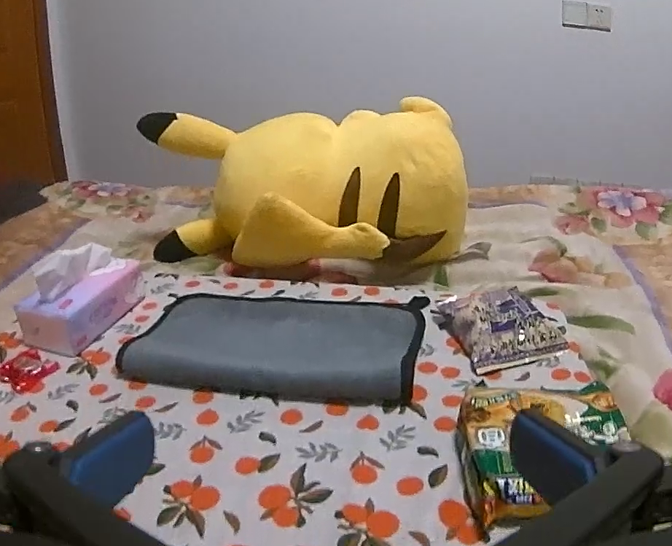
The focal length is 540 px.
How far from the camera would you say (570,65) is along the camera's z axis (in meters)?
1.595

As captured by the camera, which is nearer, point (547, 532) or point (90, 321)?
point (547, 532)

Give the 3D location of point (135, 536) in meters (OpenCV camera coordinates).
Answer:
(-0.027, 0.035, 0.062)

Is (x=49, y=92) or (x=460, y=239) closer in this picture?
(x=460, y=239)

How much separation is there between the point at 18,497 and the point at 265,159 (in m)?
0.735

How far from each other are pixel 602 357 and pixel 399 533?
0.342 meters

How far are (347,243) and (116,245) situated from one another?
46.8 cm

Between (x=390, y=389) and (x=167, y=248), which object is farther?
(x=167, y=248)

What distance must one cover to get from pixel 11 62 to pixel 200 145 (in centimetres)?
141.5

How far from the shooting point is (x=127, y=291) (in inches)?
25.98

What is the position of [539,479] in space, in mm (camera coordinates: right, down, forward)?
(46, 46, 110)

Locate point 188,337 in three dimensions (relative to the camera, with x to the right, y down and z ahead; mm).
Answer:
(-164, 71, 583)

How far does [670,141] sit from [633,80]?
0.262 metres

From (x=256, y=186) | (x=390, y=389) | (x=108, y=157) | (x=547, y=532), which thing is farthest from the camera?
(x=108, y=157)

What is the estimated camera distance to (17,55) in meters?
1.656

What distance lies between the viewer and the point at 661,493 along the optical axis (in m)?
0.077

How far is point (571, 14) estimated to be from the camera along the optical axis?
4.995 ft

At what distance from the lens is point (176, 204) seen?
111.5 centimetres

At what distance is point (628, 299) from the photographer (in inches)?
26.85

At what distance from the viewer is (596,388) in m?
0.437

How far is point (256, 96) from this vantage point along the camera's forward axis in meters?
1.840

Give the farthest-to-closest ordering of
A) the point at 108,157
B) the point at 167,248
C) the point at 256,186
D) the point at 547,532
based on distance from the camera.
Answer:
the point at 108,157, the point at 167,248, the point at 256,186, the point at 547,532

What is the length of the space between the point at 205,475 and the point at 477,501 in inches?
8.45
